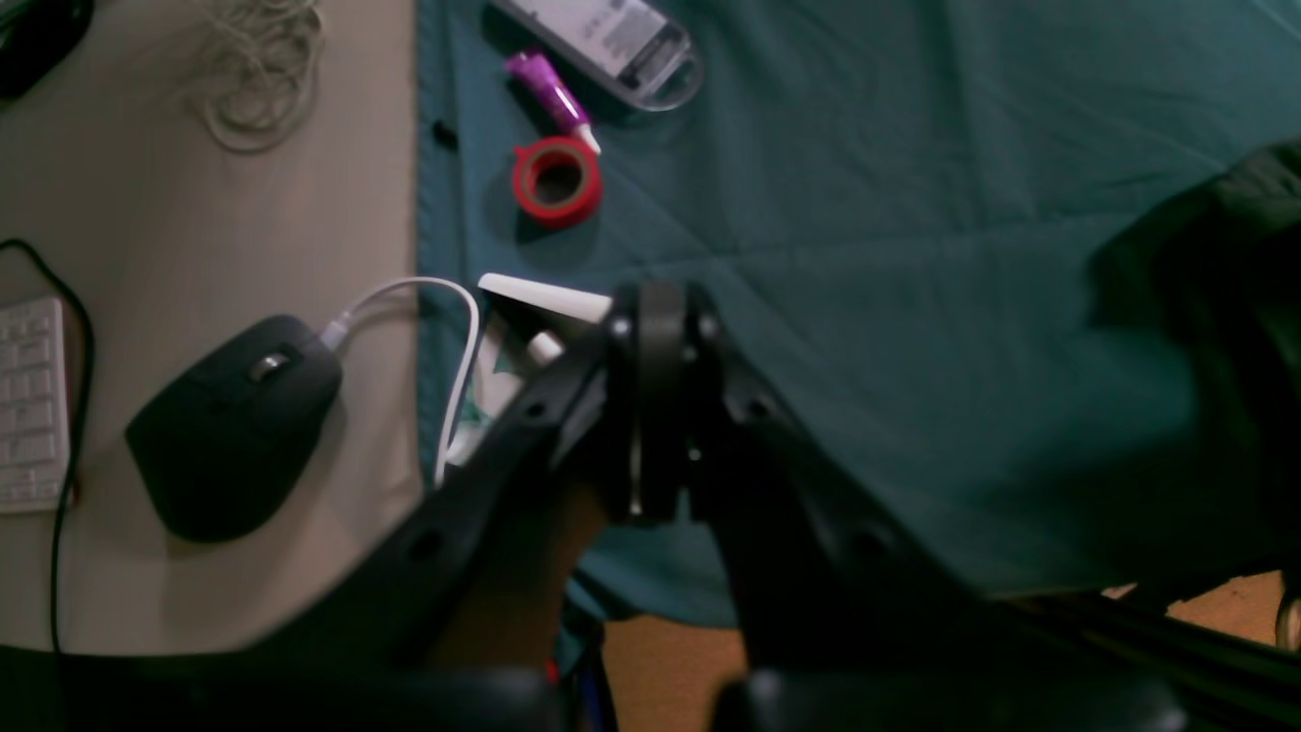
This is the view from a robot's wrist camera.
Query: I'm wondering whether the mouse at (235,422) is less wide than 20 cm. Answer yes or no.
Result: Yes.
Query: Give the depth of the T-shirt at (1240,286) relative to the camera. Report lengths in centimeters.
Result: 26.0 cm.
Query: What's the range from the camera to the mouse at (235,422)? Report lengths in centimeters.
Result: 27.0 cm.
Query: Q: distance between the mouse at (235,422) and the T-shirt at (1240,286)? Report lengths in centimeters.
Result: 49.3 cm.
